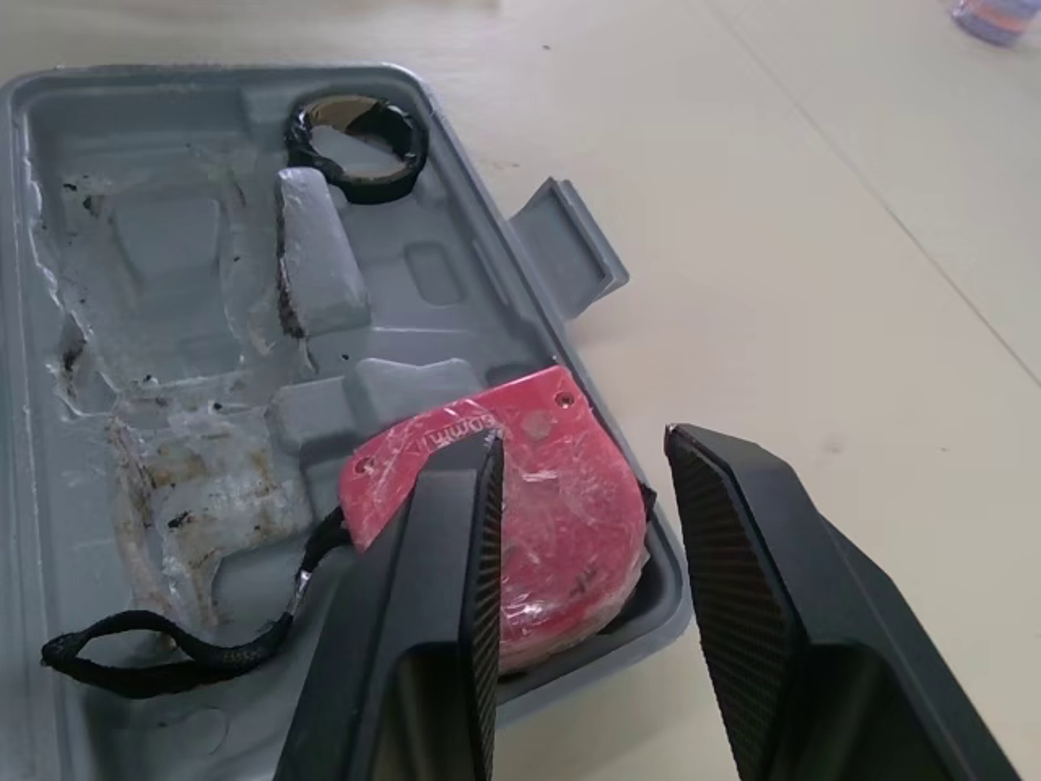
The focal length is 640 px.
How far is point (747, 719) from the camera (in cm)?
6.9
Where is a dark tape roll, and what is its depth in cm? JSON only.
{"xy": [355, 114], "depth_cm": 21.0}
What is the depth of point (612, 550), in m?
0.128
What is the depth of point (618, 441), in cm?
15.8
